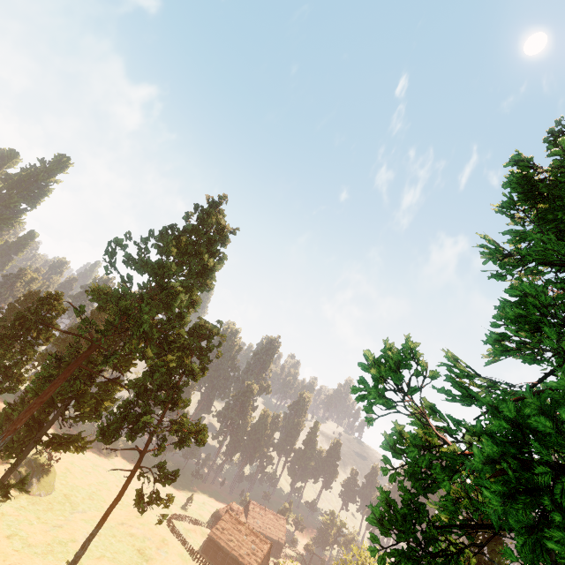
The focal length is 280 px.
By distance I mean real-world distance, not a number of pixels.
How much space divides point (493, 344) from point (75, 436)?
41323 mm

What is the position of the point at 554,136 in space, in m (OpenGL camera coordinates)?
(8.11, 4.35, -8.41)

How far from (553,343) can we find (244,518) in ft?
316

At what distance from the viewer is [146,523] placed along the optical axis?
53.1 metres

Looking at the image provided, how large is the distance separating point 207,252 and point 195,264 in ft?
9.30

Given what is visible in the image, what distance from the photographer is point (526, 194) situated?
592 cm

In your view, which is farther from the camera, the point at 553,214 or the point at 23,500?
the point at 23,500

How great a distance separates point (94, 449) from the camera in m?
77.8

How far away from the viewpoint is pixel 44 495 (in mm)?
46875

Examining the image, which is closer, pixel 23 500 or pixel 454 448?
pixel 454 448

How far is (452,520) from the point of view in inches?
174

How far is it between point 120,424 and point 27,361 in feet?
65.8

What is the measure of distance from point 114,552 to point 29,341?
34.9 metres

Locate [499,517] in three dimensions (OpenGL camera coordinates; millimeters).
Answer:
(3028, -3287, -3947)

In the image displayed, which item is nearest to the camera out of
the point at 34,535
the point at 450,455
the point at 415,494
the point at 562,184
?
the point at 450,455

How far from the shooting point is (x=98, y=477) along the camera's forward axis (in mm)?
63688

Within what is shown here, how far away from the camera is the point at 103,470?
68562 mm

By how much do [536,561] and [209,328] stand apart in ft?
113

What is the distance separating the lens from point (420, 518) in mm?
4125

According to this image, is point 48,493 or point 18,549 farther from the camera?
point 48,493

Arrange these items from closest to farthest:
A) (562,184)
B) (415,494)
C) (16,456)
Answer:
(415,494), (562,184), (16,456)

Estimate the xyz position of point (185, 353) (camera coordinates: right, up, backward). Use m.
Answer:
(-11.20, -8.23, -32.72)

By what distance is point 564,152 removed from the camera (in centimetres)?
516
